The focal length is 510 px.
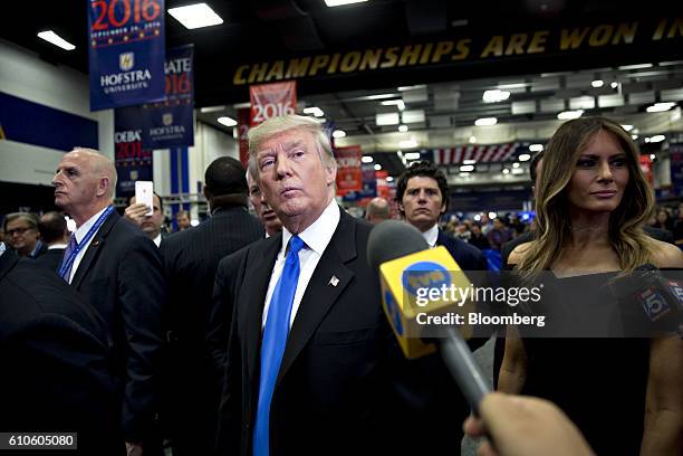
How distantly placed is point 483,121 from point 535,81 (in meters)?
4.85

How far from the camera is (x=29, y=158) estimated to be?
9938 millimetres

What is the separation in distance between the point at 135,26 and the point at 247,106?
7632 millimetres

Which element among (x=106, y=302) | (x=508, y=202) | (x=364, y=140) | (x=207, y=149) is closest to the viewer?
(x=106, y=302)

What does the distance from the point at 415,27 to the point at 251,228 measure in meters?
6.22

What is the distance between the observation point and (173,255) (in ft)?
9.65

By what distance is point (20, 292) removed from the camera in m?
1.23

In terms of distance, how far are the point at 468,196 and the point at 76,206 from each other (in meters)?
33.4

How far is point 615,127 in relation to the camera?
1655 mm

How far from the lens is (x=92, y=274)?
2.44m

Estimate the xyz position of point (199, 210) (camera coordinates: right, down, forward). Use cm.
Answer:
(-265, -32, 947)

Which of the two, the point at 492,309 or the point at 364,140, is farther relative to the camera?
the point at 364,140

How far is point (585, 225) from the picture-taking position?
5.58 feet

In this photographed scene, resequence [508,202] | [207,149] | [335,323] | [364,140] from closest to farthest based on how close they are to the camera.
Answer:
[335,323]
[207,149]
[364,140]
[508,202]

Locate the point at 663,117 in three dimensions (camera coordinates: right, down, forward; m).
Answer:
(10.48, -3.58, 16.52)

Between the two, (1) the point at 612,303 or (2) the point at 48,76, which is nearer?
(1) the point at 612,303

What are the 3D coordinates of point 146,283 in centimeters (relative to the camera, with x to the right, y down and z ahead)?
(-95, 27, 247)

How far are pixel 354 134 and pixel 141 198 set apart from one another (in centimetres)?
1570

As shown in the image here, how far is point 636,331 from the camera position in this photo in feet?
4.65

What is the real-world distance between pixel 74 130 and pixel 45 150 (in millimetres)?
940

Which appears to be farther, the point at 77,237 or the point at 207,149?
the point at 207,149

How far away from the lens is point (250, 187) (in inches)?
119

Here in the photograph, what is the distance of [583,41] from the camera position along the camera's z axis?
769 centimetres
